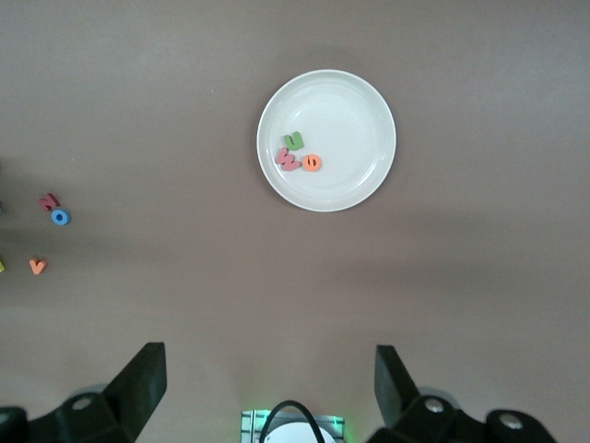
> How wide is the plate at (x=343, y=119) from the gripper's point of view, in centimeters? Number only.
19.7
